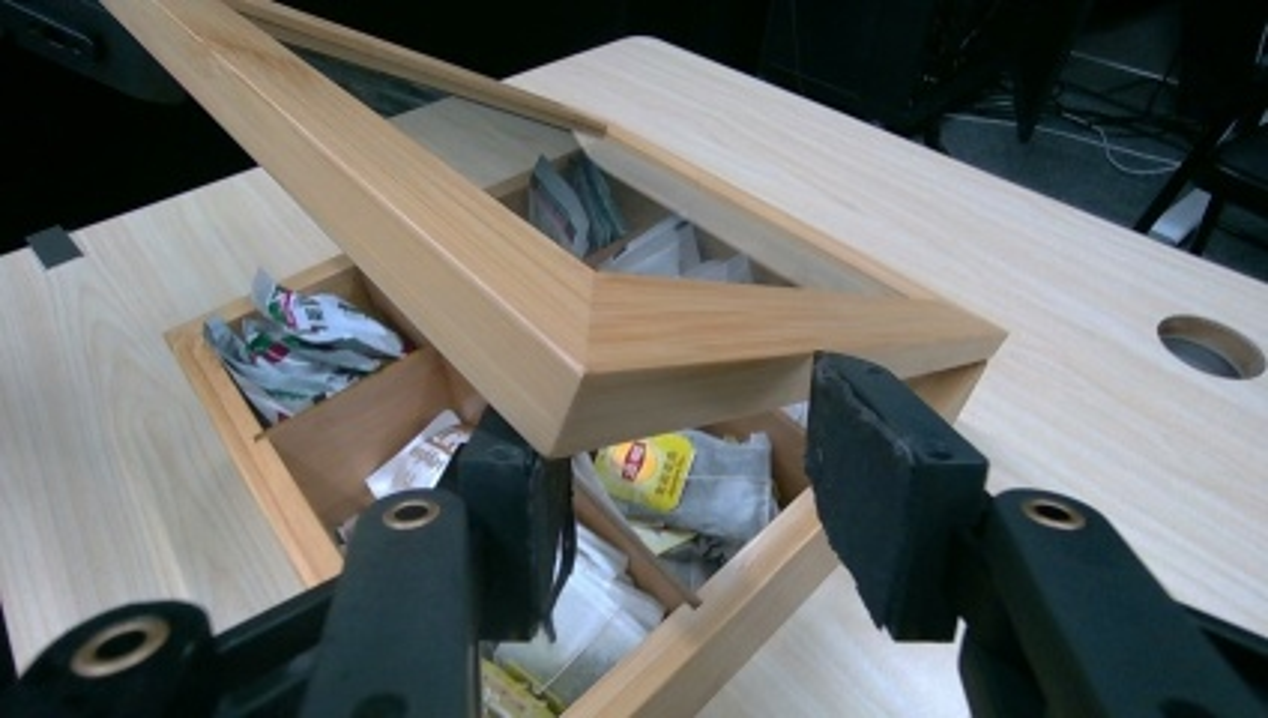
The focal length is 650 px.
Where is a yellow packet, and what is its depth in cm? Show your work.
Location: (644, 465)
Edges: (599, 472), (686, 472)
Size in pixels = 686 - 599 = 87 px
Actual size ≈ 3.0 cm
Distance = focal length · actual size / size in pixels = 650 · 3.0 / 87 = 22.4 cm
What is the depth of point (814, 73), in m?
1.720
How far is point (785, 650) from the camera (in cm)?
24.3
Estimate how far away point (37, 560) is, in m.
0.270
